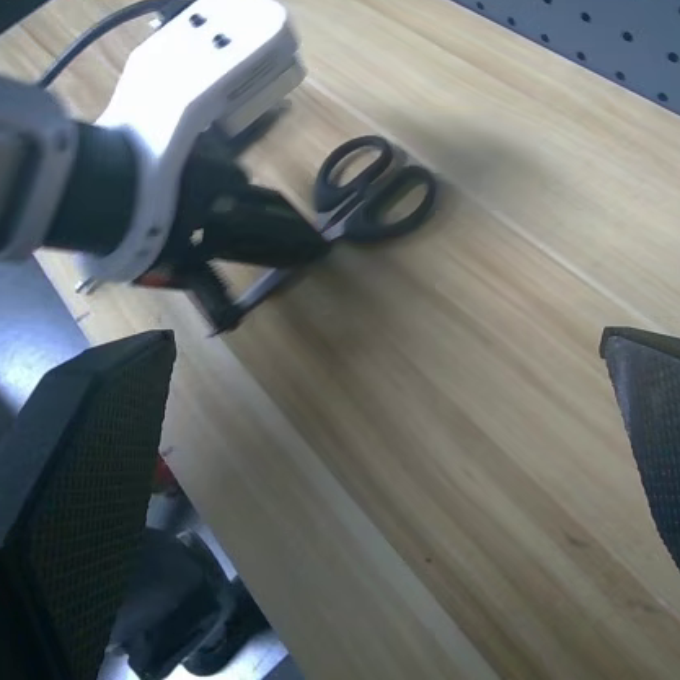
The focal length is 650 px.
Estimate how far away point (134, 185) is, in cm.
23.2
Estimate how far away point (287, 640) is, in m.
0.25
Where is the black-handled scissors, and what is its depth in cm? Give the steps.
Position in the image: (354, 207)
Edge pixels: (315, 189), (437, 189)
Size in pixels = 437 − 315 = 122 px
Physical size ≈ 6.5 cm
Distance = focal length × physical size / size in pixels = 650 × 6.5 / 122 = 34.6 cm
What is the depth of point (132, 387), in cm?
8.6
